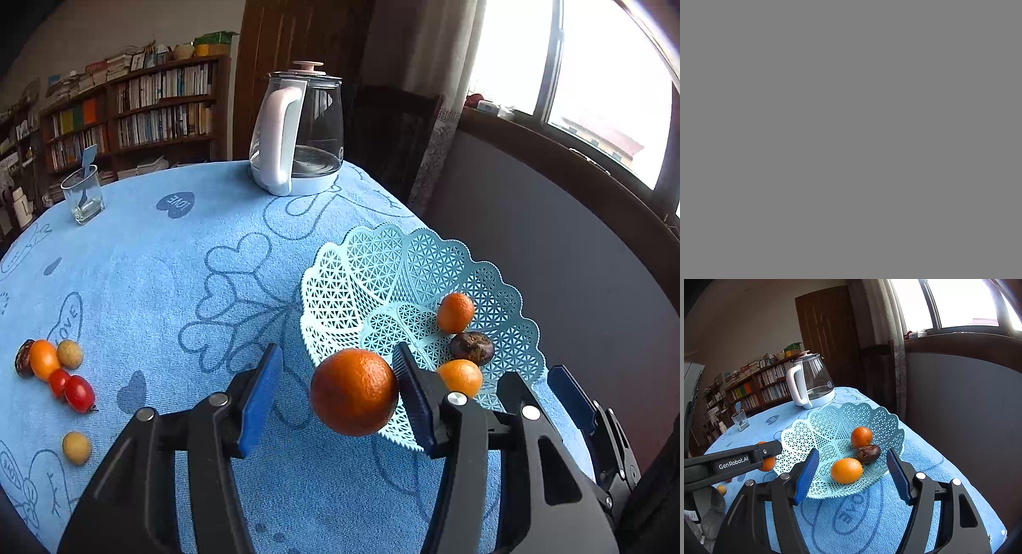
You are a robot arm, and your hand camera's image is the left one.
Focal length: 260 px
Q1. What's the camera depth reading for the blue heart-printed cloth @ (169, 277)? Report lengths in centimetres. A rough figure will do. Reply in plain English.
A1. The blue heart-printed cloth @ (169, 277) appears at a camera distance of 22 cm.

Q2. Estimate depth: the spot at (525, 121). Report lengths in centimetres. A rough figure will do. Reply in plain English.
A2. Seen from the camera, the spot at (525, 121) lies at a depth of 61 cm.

Q3. Which is closest to the camera between the spot at (175, 197) and the spot at (470, 167)? Reply in plain English.
A3. In this photo, of the spot at (175, 197) and the spot at (470, 167), the one closer to the camera is the spot at (175, 197).

Q4. Of the two, the spot at (555, 275) and the spot at (396, 220), which one is farther back? Reply in plain English.
A4. Of the spot at (555, 275) and the spot at (396, 220), the more distant from the viewpoint is the spot at (555, 275).

Q5. Depth to the spot at (503, 112), please. Report lengths in centimetres. A rough figure will do. Reply in plain English.
A5. From where the picture was taken, the spot at (503, 112) is about 64 cm away.

Q6. The spot at (555, 275) to the blue heart-printed cloth @ (169, 277), how far? Report lengths in centimetres. A rough figure will do. Reply in plain English.
A6. As the crow flies, the spot at (555, 275) to the blue heart-printed cloth @ (169, 277) is 83 cm.

Q7. how about the spot at (460, 258), is it farther than 10 cm from the camera
Yes or no?
A7. yes

Q8. Please estimate how far the spot at (525, 121) lies from the spot at (396, 220). Report lengths in centimetres. A rough figure will do. Reply in plain English.
A8. The actual distance between the spot at (525, 121) and the spot at (396, 220) is close to 79 cm.

